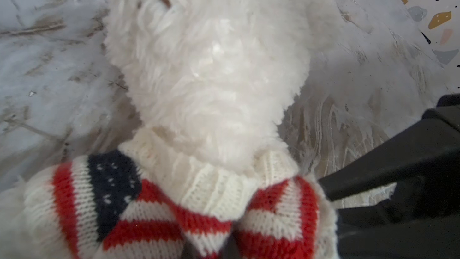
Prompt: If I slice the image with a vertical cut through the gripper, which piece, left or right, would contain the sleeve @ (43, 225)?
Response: Left

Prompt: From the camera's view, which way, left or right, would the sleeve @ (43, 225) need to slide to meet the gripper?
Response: Right

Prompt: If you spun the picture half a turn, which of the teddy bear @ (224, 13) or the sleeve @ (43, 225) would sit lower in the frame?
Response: The teddy bear

